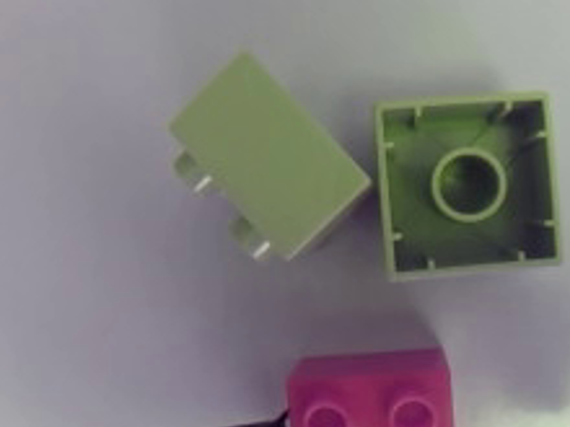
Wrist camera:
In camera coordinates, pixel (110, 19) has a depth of 13.7 cm.
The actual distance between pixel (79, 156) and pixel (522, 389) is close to 11.6 cm.
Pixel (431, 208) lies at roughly 10.4 cm from the camera.
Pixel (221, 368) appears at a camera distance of 13.0 cm.
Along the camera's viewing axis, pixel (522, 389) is 11.7 cm out.
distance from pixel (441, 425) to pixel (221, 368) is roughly 5.2 cm
